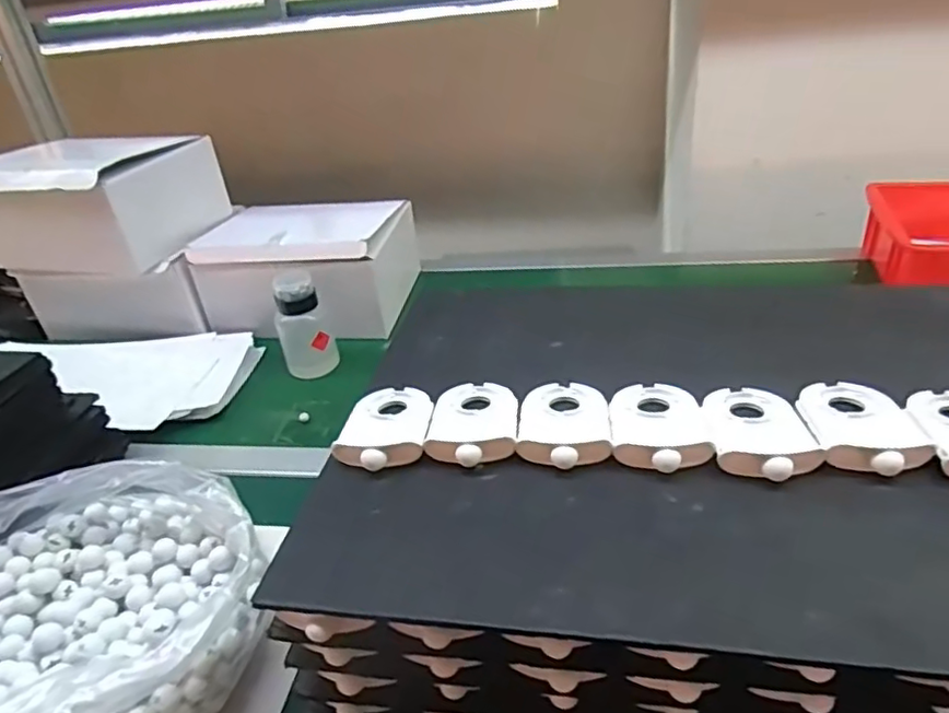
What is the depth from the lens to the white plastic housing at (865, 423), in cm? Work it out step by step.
Opposite edges: (802, 418), (931, 440)
Real size across the view ≈ 8.0 cm
Size in the image = √((931 - 802)² + (440 - 418)²) = 131 px
Focal length ≈ 660 px
Depth = focal length · real size / size in the image = 660 · 8.0 / 131 = 40.3 cm
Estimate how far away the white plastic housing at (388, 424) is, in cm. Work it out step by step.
Opposite edges: (333, 443), (424, 442)
Real size across the view ≈ 6.2 cm
Size in the image = √((424 - 333)² + (443 - 442)²) = 91 px
Depth = focal length · real size / size in the image = 660 · 6.2 / 91 = 45.0 cm
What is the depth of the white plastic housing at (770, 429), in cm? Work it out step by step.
Opposite edges: (714, 450), (822, 450)
Real size across the view ≈ 6.7 cm
Size in the image = 822 - 714 = 108 px
Depth = focal length · real size / size in the image = 660 · 6.7 / 108 = 40.9 cm
